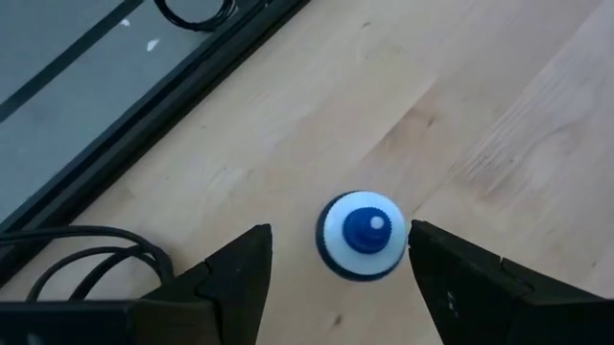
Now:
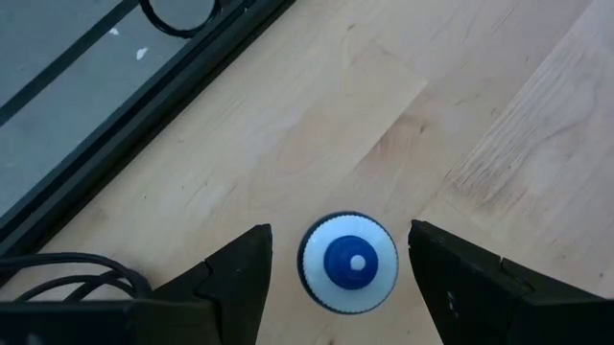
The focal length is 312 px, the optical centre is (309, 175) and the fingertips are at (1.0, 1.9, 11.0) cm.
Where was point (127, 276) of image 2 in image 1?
[151, 251]
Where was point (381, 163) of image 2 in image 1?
[390, 152]
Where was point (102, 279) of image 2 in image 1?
[128, 251]
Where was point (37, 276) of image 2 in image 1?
[70, 246]
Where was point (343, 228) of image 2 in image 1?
[360, 202]
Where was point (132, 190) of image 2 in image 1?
[156, 171]
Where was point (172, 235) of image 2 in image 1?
[192, 215]
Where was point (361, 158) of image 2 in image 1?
[371, 148]
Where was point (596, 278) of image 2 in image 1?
[589, 267]
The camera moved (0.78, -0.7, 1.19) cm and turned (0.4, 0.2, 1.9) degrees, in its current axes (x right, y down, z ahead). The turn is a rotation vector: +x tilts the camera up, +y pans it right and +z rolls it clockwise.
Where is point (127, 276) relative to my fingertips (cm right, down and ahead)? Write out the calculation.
Match in image 1: (151, 251)
Lens distortion: small
Corrected for the turn = (151, 251) rotated by (-0.4, -0.2, -1.9) degrees = (152, 259)
Parallax in x = 152 − 127 = 25 px
Pixels from centre = 152 − 309 = -157 px
Depth = (focal length × move right − pixels from centre × move ahead) / parallax = (312 × 0.78 − (-157) × 1.19) / 25 = (243.36 − (-186.83)) / 25 = 430.19 / 25 = 17.2 cm
Right of the camera ≈ -10.2 cm
Down from the camera ≈ 5.6 cm
From the fingertips = (right, down, depth) − fingertips = (-10.2, 5.6, 17.2) − (1.0, 1.9, 11.0) = (-11.2, 3.7, 6.2) cm
Between the fingers? no
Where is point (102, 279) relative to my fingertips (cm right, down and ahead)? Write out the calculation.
Match in image 1: (128, 251)
Lens distortion: small
Corrected for the turn = (128, 251) rotated by (-0.4, -0.2, -1.9) degrees = (129, 259)
Parallax in x = 129 − 102 = 27 px
Pixels from centre = 129 − 309 = -180 px
Depth = (focal length × move right − pixels from centre × move ahead) / parallax = (312 × 0.78 − (-180) × 1.19) / 27 = (243.36 − (-214.2)) / 27 = 457.56 / 27 = 16.9 cm
Right of the camera ≈ -11.4 cm
Down from the camera ≈ 5.7 cm
From the fingertips = (right, down, depth) − fingertips = (-11.4, 5.7, 16.9) − (1.0, 1.9, 11.0) = (-12.4, 3.8, 5.9) cm
Between the fingers? no
